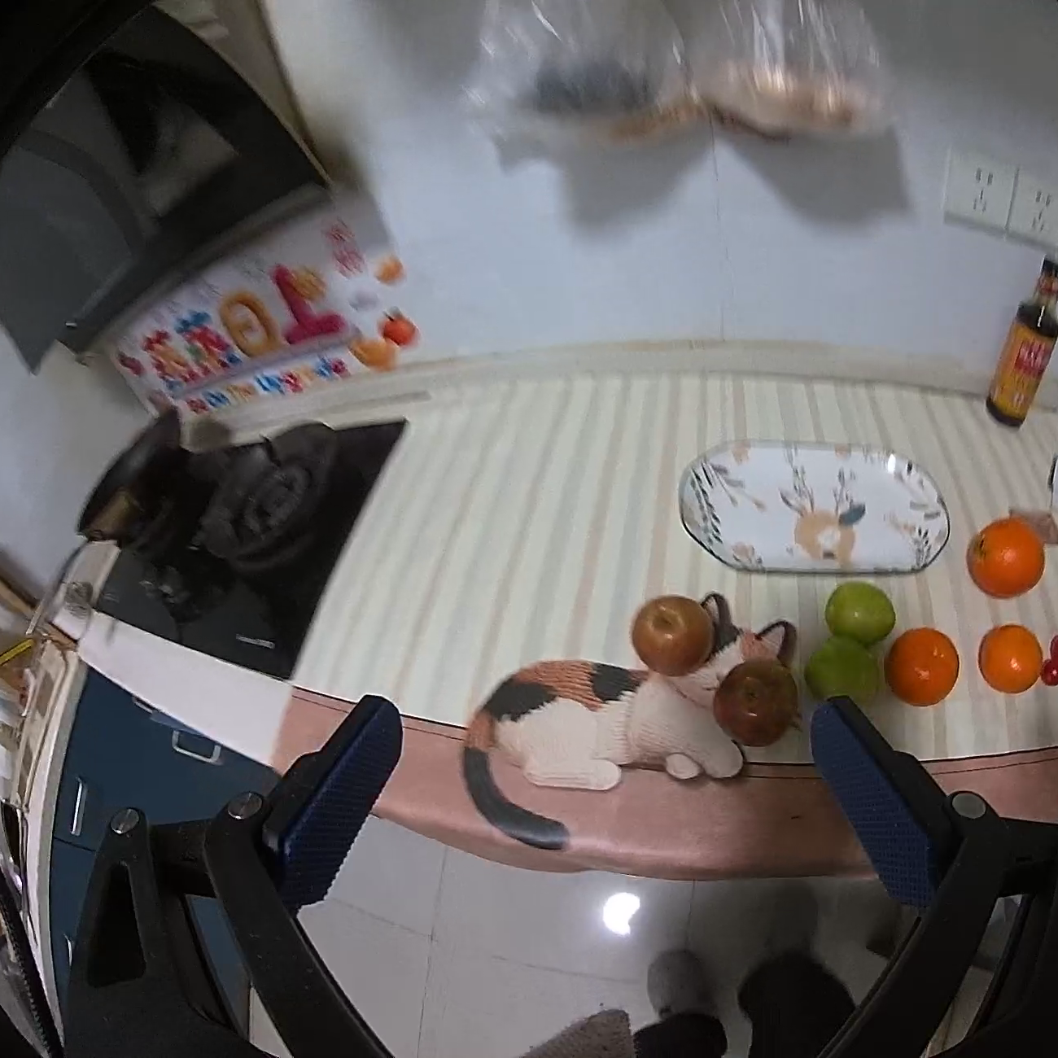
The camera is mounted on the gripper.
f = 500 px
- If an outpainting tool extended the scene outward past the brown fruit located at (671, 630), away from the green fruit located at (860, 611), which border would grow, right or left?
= left
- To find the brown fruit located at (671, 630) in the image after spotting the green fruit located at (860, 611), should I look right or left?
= left
